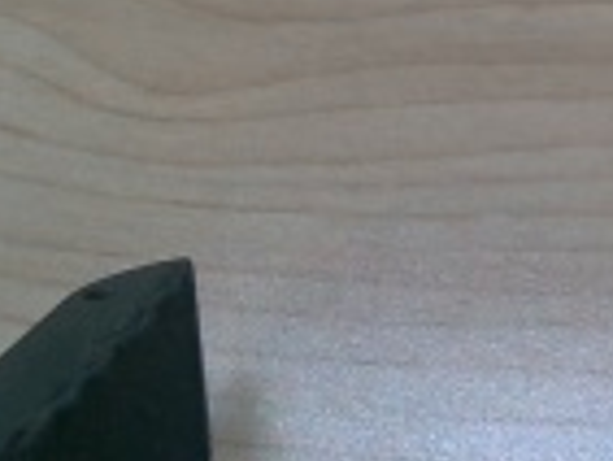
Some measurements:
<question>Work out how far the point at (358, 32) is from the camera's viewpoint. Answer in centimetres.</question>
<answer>The point at (358, 32) sits about 13.6 centimeters away.</answer>
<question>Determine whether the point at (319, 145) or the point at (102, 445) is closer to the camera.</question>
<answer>The point at (102, 445) is in front.</answer>
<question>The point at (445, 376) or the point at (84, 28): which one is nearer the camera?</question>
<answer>The point at (445, 376) is closer.</answer>
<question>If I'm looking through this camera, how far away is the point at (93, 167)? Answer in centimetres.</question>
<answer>Roughly 13.1 centimeters from the viewpoint.</answer>
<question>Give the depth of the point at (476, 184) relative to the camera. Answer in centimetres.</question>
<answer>Roughly 12.0 centimeters.</answer>
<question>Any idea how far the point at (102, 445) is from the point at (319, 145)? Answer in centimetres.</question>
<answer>Close to 6.2 centimeters.</answer>
